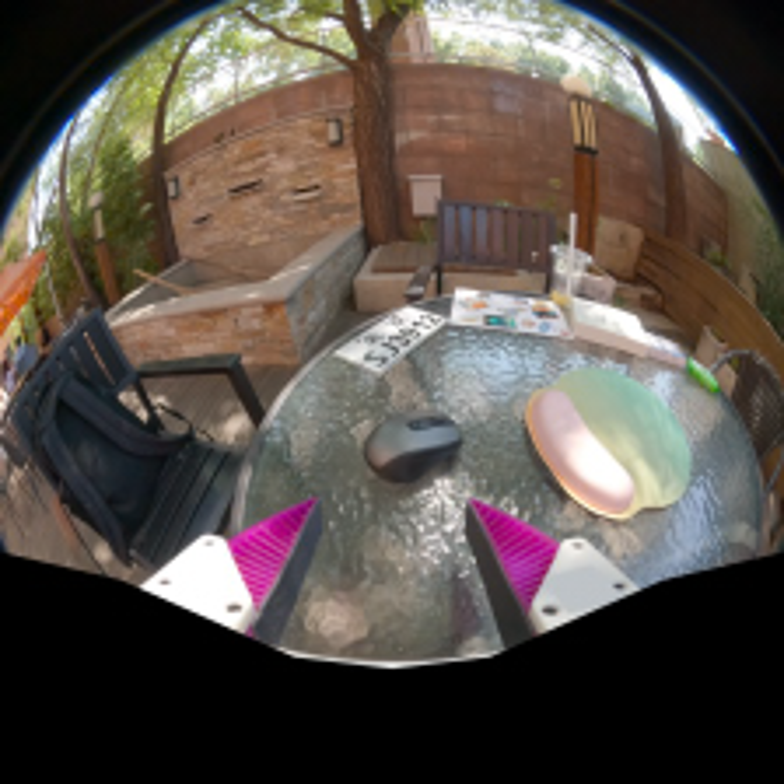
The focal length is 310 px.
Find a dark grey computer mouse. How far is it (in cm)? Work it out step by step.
Pixel: (414, 446)
Opposite edges: (365, 448), (456, 448)
Apparent size = 456 - 365 = 91 px
True size ≈ 8.1 cm
Distance from the camera = focal length · true size / apparent size = 310 · 8.1 / 91 = 27.6 cm
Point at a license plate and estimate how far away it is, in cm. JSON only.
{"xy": [386, 337], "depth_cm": 44.8}
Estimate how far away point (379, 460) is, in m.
0.26
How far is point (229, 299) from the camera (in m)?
1.49
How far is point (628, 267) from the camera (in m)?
2.54
